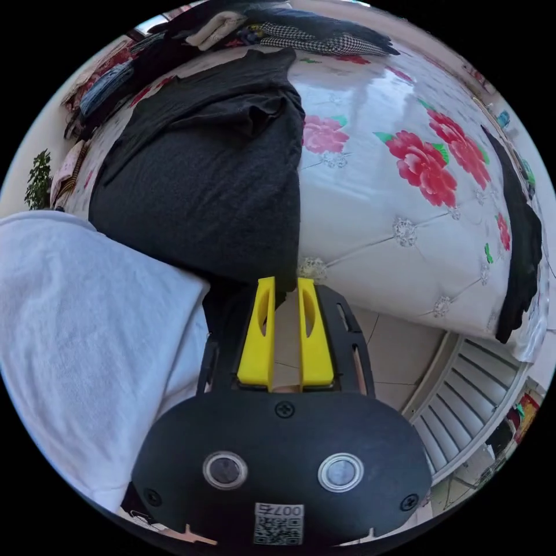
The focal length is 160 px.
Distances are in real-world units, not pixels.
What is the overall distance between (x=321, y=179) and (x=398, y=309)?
0.663ft

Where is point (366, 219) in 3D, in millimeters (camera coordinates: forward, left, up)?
(168, -104, 76)

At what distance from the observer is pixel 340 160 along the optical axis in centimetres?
16.8

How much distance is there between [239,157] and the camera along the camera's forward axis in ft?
0.586

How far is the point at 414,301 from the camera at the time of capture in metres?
0.174

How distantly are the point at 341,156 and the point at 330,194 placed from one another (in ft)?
0.218

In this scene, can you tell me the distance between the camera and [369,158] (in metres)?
0.162

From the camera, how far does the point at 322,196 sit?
6.84 inches

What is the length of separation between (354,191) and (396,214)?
61 millimetres

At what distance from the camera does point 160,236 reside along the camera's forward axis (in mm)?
211

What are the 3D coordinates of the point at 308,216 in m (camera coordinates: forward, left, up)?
(0.180, -0.035, 0.079)

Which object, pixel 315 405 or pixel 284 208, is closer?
pixel 315 405

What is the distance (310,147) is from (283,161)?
4.5cm

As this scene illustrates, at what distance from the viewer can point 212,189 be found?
187 millimetres

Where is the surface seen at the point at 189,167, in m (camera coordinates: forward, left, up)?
(0.187, 0.137, 0.178)

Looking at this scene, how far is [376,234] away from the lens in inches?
6.56

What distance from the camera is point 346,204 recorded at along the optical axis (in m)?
0.170

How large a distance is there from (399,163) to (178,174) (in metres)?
0.331

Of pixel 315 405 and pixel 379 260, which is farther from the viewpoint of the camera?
pixel 379 260

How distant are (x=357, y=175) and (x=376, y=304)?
173 mm

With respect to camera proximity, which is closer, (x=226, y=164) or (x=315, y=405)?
(x=315, y=405)
